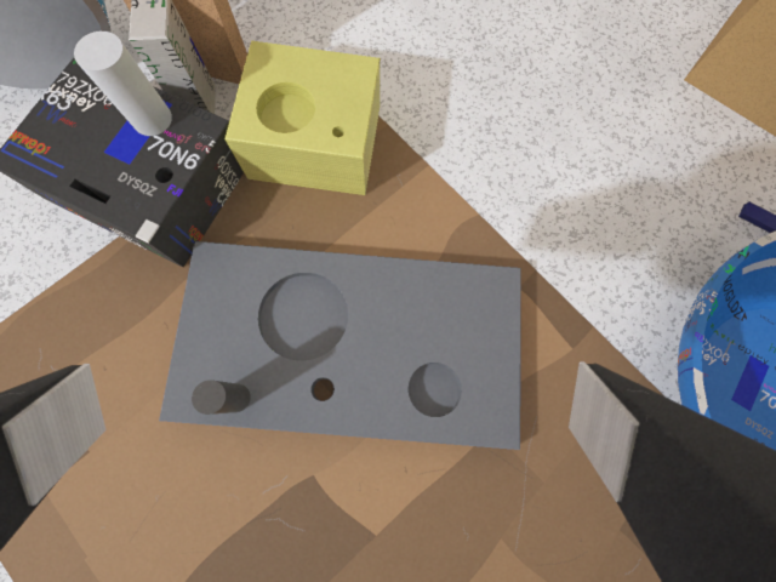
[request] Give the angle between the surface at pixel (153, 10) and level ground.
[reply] Roughly 0°.
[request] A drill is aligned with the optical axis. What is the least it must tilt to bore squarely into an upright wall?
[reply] Roughly 76°.
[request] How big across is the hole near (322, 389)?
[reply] Roughly 1.1 cm.
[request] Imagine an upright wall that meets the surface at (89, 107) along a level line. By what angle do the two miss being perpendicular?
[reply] Roughly 0°.
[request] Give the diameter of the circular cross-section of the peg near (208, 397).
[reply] Roughly 1.3 cm.
